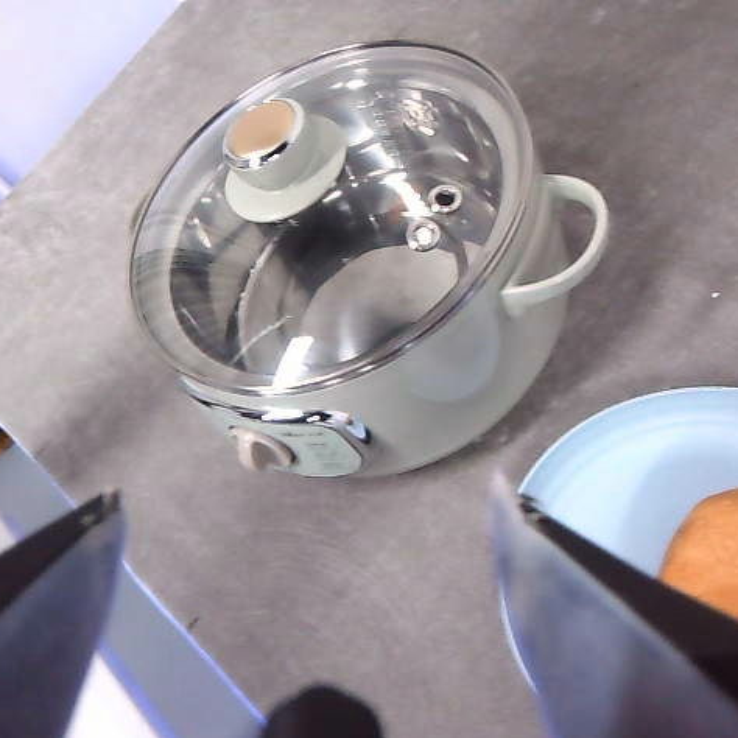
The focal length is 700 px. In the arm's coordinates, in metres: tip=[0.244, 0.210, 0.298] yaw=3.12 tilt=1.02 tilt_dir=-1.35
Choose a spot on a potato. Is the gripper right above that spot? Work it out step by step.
Potato: pixel (734, 551)
Where the gripper would land: (516, 726)
Gap right in the picture: about 0.108 m
Gap up in the picture: about 0.052 m
Picture right, in the arm's axes = (cos(yaw), sin(yaw)) = (cos(3.12), sin(3.12)) = (-1.000, 0.022)
Picture up, in the arm's axes = (-sin(yaw), cos(yaw)) = (-0.022, -1.000)
Move = gap right * picture right + gap up * picture up = 0.108 * (-1.000, 0.022) + 0.052 * (-0.022, -1.000) = (-0.109, -0.050) m
Goal = tip + move = (0.244, 0.210) + (-0.109, -0.050) = (0.135, 0.160) m
Length of the move = sqrt((-0.109)^2 + (-0.050)^2) = 0.120 m
Lined up (within 0.02 m)? 0.120 >= 0.02, so no
